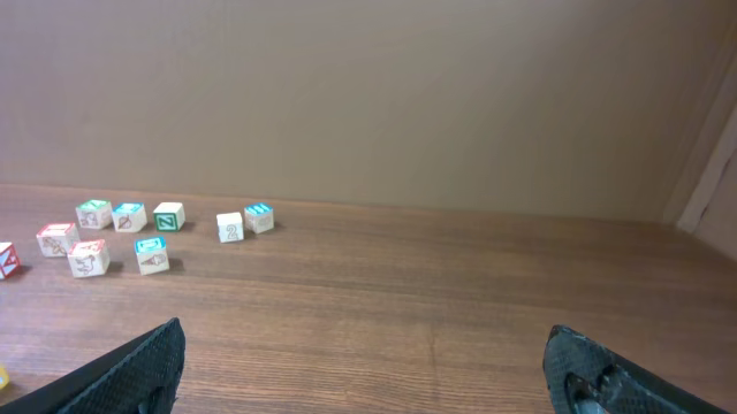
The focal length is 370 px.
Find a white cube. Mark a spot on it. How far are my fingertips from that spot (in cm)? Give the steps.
Where the fingertips would meet: pixel (364, 343), depth ≈ 9.5 cm
White cube: pixel (58, 236), depth ≈ 44.0 cm
Ahead = object depth - fingertip depth = 44.0 - 9.5 = 34.5 cm
Right of the fingertips ≈ -36.6 cm
Down from the fingertips ≈ 0.1 cm
Total distance = sqrt(ahead^2 + right^2 + down^2) = sqrt(34.5^2 + (-36.6)^2 + 0.1^2) = 50.3 cm
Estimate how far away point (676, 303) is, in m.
0.445
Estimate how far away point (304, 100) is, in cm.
57.9
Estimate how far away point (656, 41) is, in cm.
53.7
